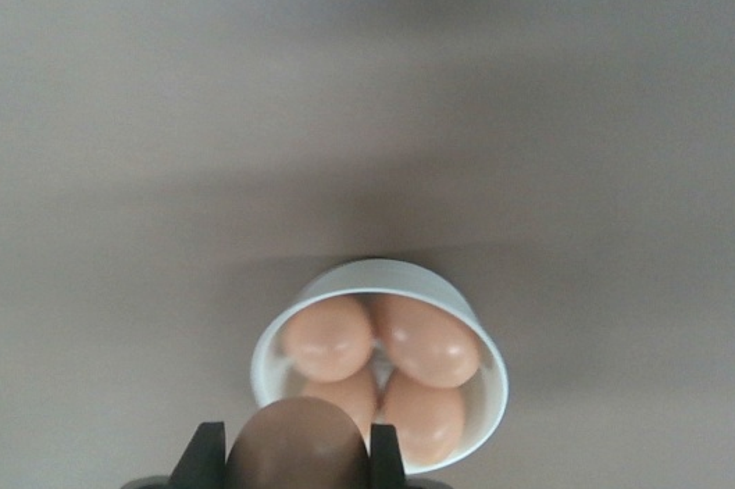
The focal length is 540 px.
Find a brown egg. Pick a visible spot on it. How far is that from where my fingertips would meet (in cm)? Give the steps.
Where the fingertips would meet: at (300, 456), depth ≈ 16.4 cm
Brown egg: at (432, 347), depth ≈ 23.6 cm
Ahead = object depth - fingertip depth = 23.6 - 16.4 = 7.2 cm
Right of the fingertips ≈ 5.3 cm
Down from the fingertips ≈ -2.1 cm
Straight-line distance = √(ahead² + right² + down²) = √(7.2² + 5.3² + (-2.1)²) = 9.2 cm
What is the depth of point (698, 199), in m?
0.233
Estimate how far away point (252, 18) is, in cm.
21.8
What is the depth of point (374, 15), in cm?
21.2
